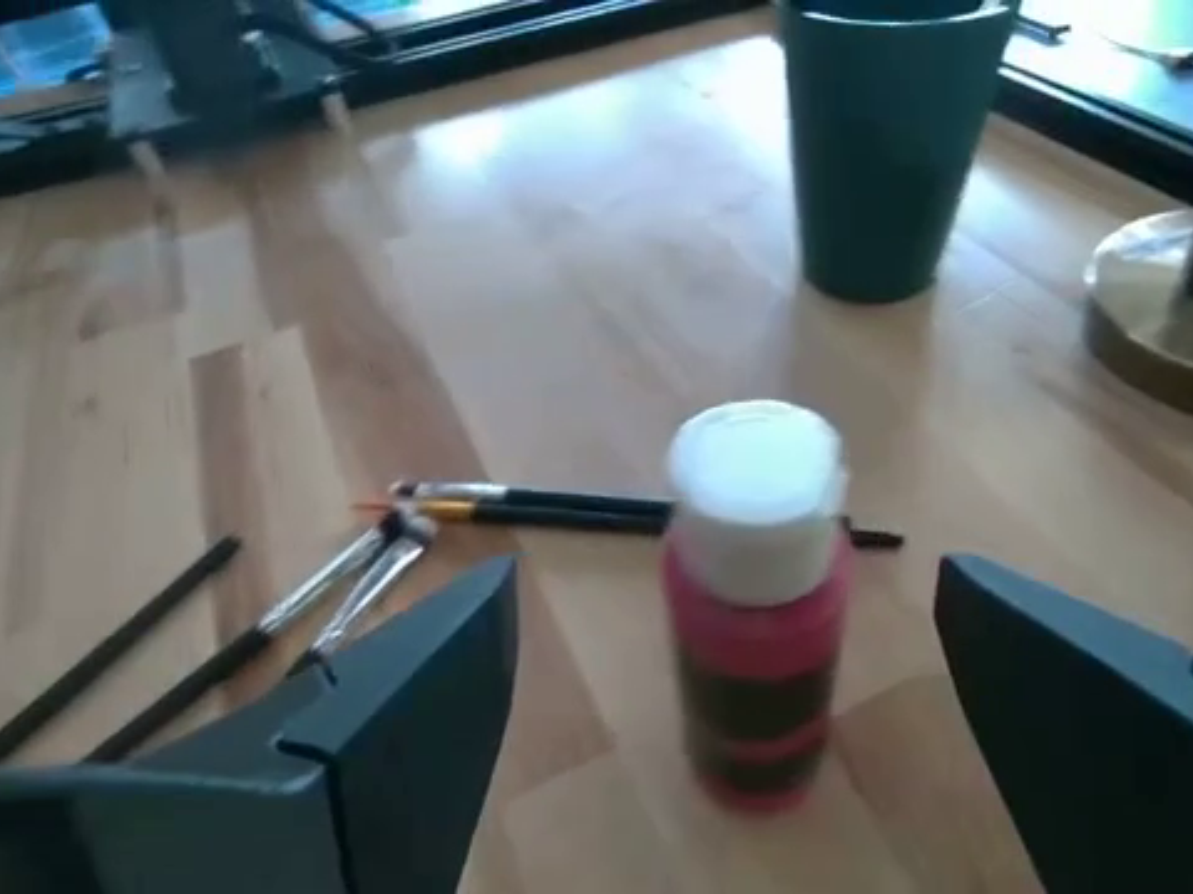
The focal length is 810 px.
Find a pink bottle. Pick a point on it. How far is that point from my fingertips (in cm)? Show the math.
Where the fingertips would meet: at (746, 583), depth ≈ 10.9 cm
Pink bottle: at (759, 547), depth ≈ 11.8 cm
Ahead = object depth − fingertip depth = 11.8 − 10.9 = 0.9 cm
Right of the fingertips ≈ 0.3 cm
Down from the fingertips ≈ -0.4 cm
Total distance = √(ahead² + right² + down²) = √(0.9² + 0.3² + (-0.4)²) = 1.0 cm
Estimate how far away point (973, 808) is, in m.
0.178
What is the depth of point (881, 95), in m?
0.247
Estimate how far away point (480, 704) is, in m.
0.087
